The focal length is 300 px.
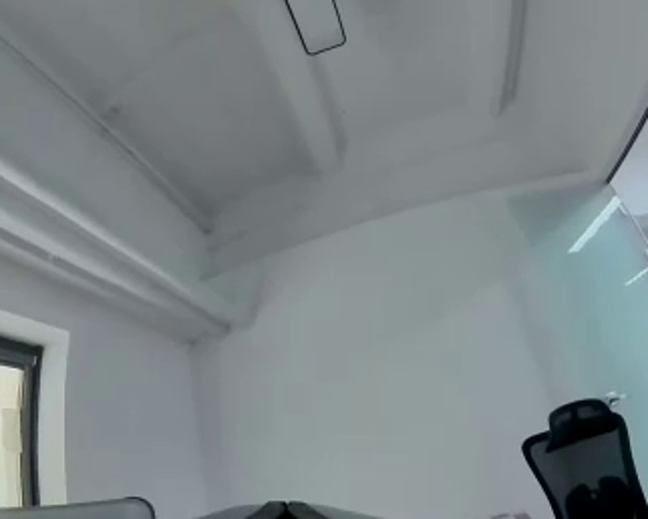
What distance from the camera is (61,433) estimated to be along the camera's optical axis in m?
0.874

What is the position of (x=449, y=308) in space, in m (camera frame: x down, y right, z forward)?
(0.269, 0.762, 1.786)

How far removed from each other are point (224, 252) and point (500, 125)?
2.645 m

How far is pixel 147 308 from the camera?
1618 millimetres

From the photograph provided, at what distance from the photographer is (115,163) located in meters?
1.943

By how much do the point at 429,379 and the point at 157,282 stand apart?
160.1cm

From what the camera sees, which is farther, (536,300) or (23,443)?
(536,300)

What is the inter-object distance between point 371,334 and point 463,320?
56.0 cm

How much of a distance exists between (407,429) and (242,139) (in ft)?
7.923

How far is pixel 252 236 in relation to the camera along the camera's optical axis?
257.3cm

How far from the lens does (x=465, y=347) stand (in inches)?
65.09

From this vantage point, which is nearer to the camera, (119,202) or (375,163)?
(119,202)

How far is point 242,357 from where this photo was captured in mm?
1951

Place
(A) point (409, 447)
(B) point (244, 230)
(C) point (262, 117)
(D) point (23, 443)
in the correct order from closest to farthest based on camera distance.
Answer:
1. (D) point (23, 443)
2. (A) point (409, 447)
3. (C) point (262, 117)
4. (B) point (244, 230)

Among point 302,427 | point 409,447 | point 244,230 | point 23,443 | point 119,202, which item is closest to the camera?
point 23,443

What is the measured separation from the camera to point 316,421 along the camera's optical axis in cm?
162.5

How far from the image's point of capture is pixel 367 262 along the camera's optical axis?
2.072 metres

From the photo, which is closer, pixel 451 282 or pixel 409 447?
pixel 409 447

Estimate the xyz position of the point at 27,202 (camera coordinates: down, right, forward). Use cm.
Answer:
(-30.1, -109.4, 88.3)

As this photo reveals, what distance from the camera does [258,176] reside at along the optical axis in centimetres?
276.1

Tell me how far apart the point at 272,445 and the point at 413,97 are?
286.8 cm

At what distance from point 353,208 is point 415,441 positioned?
1.715m

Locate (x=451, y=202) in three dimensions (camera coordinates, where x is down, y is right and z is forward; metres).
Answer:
(-0.422, 0.882, 2.141)
